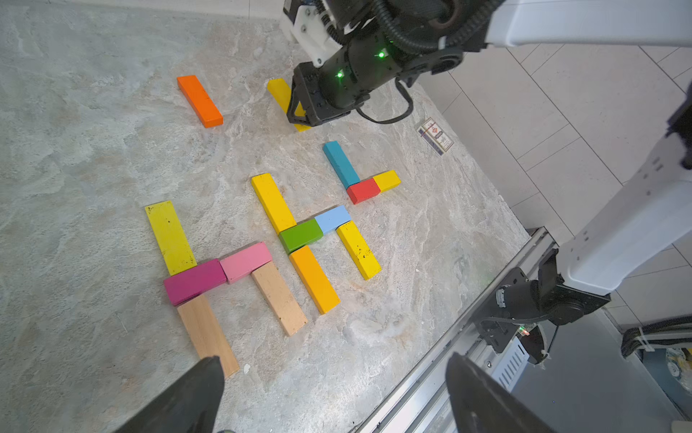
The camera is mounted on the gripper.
**Question:** The short yellow block at (x=354, y=242) on the left side of the tool?
**Answer:** No

**Question:** The green bar at (x=304, y=233) on the left side of the tool?
**Answer:** Yes

**Question:** The pink bar at (x=203, y=277) on the left side of the tool?
**Answer:** Yes

**Question:** How far is it, along the gripper's heading, from the fingertips to the short yellow block at (x=354, y=242)? [cm]
**Answer:** 26.8cm

**Question:** Looking down the gripper's axis, how far ahead of the tips is the pink bar at (x=203, y=277)? [cm]
**Answer:** 16.5cm

